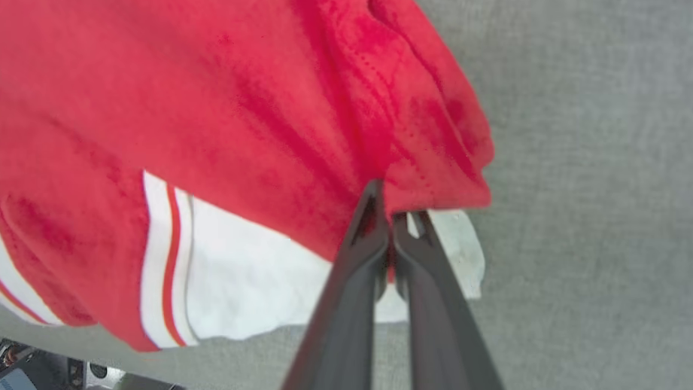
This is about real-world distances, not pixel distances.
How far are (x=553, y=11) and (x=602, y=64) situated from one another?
2.5 centimetres

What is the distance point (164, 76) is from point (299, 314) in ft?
0.339

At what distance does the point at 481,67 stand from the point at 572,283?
91mm

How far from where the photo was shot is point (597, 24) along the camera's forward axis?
0.112m

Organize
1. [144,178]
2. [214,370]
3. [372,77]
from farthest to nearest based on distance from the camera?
[214,370] > [144,178] > [372,77]

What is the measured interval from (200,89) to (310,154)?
46mm

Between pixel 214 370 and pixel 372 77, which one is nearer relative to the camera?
pixel 372 77

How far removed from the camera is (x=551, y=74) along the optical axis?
4.67 inches

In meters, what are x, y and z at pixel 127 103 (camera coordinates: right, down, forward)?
(-0.080, -0.034, 0.141)

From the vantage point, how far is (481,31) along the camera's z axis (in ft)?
0.391

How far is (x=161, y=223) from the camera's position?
0.155 m

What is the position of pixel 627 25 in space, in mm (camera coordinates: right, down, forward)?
(95, -57, 110)

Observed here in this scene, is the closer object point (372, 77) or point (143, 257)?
point (372, 77)

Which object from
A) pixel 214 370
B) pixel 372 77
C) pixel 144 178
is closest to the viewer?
pixel 372 77

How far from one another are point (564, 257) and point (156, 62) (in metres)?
0.168

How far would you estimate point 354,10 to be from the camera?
0.117 meters

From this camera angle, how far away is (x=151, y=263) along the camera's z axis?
0.158 metres

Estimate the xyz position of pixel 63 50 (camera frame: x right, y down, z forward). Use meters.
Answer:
(-0.105, -0.054, 0.141)

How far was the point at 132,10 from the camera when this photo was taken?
13.4 centimetres

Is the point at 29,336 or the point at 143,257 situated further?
the point at 29,336

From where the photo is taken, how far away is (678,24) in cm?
10.8

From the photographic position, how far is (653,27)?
0.109m

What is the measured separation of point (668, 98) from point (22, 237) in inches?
10.06
